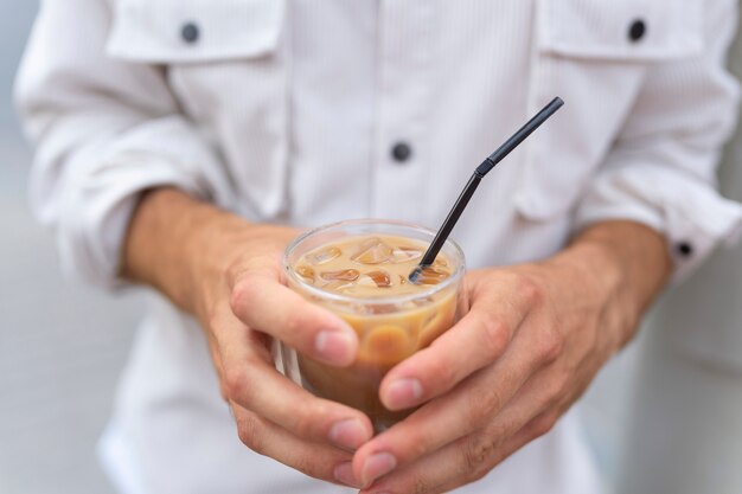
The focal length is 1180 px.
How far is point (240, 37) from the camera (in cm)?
70.9
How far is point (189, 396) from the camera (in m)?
0.78
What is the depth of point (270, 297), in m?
0.52
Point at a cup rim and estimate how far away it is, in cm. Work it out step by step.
Location: (371, 301)
Opposite edges: (283, 263), (464, 268)
Apparent size = √((464 − 283)² + (268 − 263)²) = 181 px
Physical size ≈ 8.1 cm
Distance = focal length × physical size / apparent size = 1180 × 8.1 / 181 = 52.8 cm
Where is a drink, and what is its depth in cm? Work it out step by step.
Location: (372, 303)
Opposite edges: (349, 405), (391, 223)
Apparent size = √((391 − 349)² + (405 − 223)²) = 187 px
Physical size ≈ 8.6 cm
Distance = focal length × physical size / apparent size = 1180 × 8.6 / 187 = 54.3 cm
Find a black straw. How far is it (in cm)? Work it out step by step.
Location: (477, 180)
Opposite edges: (410, 280), (557, 97)
Apparent size = √((557 − 410)² + (280 − 97)²) = 235 px
Physical size ≈ 10.7 cm
Distance = focal length × physical size / apparent size = 1180 × 10.7 / 235 = 53.7 cm
